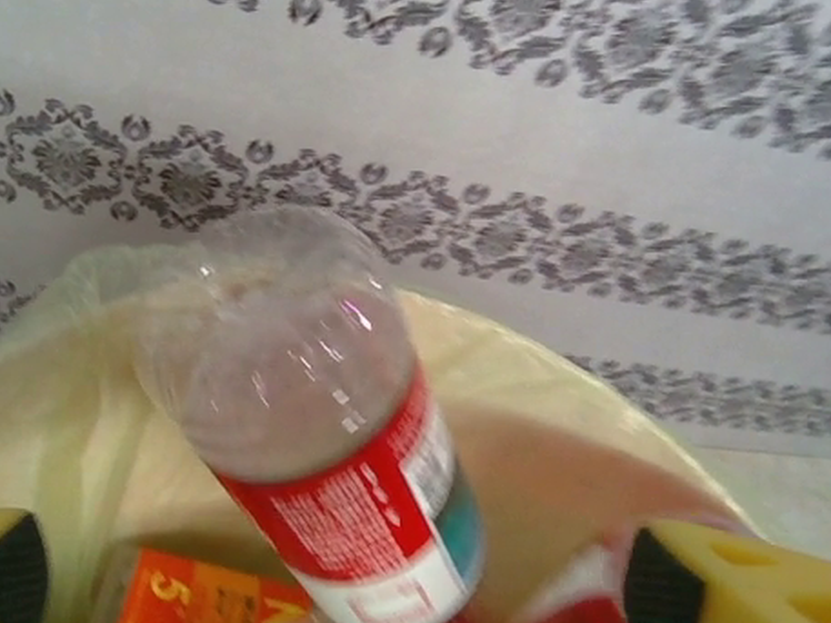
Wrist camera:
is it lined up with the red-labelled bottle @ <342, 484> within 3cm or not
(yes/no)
No.
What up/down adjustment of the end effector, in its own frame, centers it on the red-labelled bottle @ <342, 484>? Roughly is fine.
Down 4cm.
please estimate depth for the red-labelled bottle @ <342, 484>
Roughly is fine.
Approx. 17cm.
